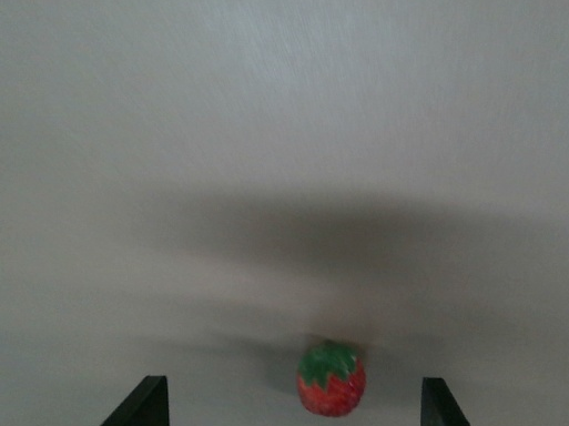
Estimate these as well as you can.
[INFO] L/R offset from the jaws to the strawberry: 1.4 centimetres to the right
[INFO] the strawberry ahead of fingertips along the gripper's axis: 2.6 centimetres
